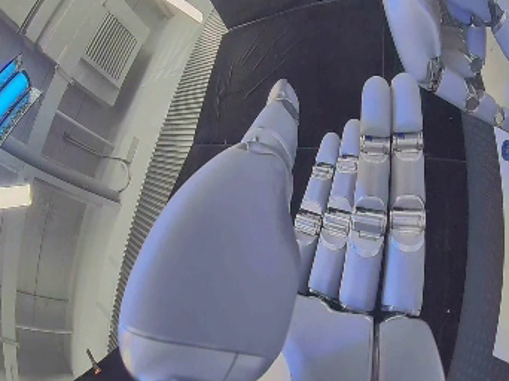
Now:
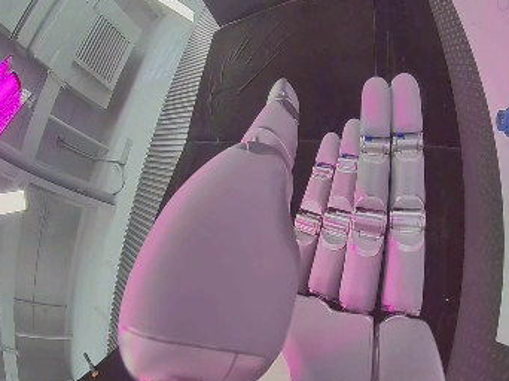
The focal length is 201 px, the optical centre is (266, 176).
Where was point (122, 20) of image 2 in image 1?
[131, 18]
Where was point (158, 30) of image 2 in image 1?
[166, 30]
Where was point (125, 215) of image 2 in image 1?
[130, 213]
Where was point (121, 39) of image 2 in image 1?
[129, 37]
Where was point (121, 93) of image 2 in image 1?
[128, 91]
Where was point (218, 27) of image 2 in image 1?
[226, 30]
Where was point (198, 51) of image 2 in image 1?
[206, 52]
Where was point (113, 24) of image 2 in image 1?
[122, 22]
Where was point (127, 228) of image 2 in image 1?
[131, 226]
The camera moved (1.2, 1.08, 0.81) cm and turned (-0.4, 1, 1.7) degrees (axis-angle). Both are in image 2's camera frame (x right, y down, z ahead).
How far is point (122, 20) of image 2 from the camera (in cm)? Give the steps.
In image 1: (131, 18)
Lens distortion: too large to triangulate
Estimated depth ~ 158.6 cm
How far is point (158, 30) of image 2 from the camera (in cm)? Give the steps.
In image 1: (166, 30)
Lens distortion: too large to triangulate
Estimated depth ~ 189.9 cm
